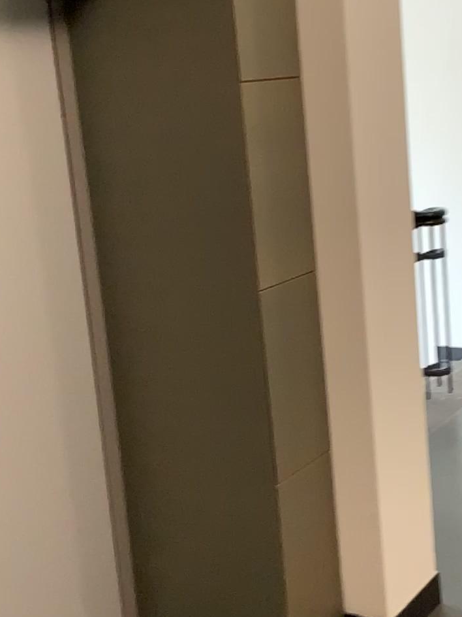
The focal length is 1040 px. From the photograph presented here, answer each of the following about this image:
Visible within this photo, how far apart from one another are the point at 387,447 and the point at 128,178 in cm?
101

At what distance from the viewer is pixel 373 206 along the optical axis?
272 cm

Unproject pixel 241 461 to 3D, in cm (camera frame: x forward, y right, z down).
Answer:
(270, 3, 39)

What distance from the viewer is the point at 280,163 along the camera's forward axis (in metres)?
2.54

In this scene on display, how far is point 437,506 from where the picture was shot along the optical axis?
12.3 feet

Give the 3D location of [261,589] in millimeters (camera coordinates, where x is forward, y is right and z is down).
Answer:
(2743, 80, 732)

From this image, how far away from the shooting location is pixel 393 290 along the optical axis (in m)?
2.77

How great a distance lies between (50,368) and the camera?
2671 millimetres

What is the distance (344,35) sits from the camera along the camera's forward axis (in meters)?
2.58

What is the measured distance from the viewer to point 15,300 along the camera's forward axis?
257cm

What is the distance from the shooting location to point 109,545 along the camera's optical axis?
2.89 meters

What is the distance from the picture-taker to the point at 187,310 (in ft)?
8.81

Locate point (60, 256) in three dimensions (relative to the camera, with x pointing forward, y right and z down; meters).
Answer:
(2.68, -0.43, -0.13)
